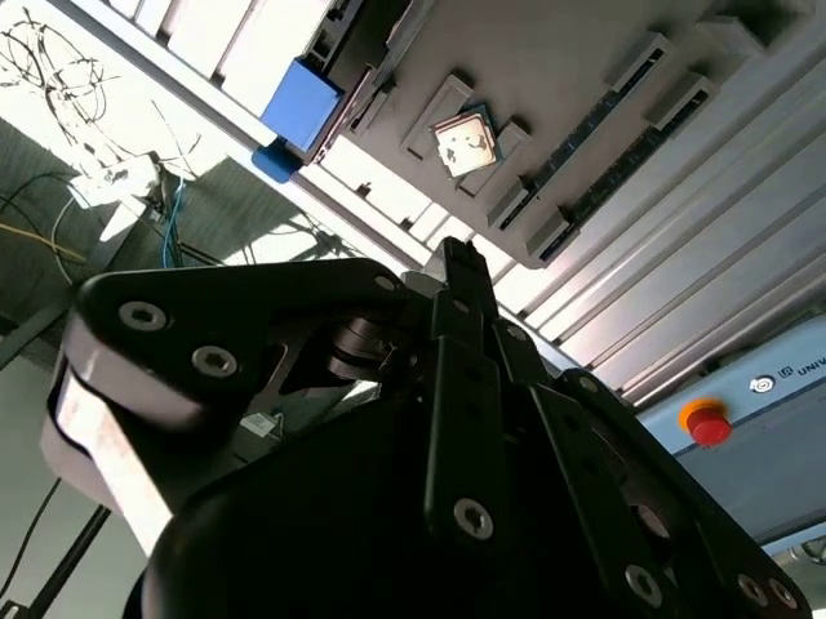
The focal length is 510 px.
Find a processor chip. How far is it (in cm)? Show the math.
Position in the image: (466, 142)
Edge pixels: (455, 116), (476, 169)
Span in the image = sqrt((476 - 455)^2 + (169 - 116)^2) = 57 px
Real span: about 3.6 cm
Depth = focal length * real span / span in the image = 510 * 3.6 / 57 = 32.2 cm
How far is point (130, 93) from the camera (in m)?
1.166
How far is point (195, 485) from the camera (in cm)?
6.9
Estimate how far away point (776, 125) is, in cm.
32.5
